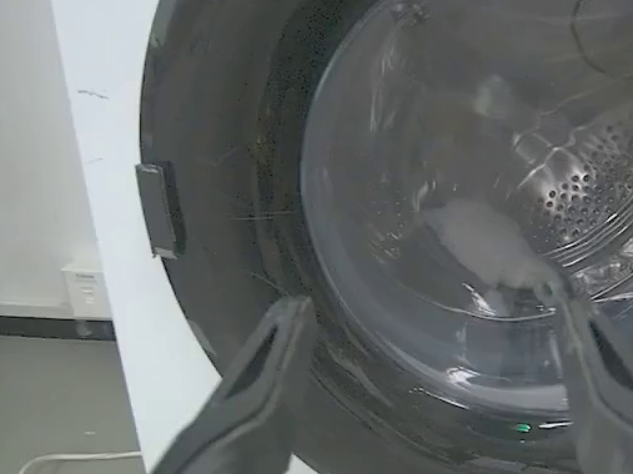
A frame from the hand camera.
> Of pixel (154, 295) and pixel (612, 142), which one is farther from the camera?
pixel (154, 295)
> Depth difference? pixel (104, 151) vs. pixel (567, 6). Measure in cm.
8.2 cm
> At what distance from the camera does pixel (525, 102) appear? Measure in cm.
39.6 cm
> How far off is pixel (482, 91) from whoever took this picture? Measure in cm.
40.0 cm
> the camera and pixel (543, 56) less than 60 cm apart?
yes
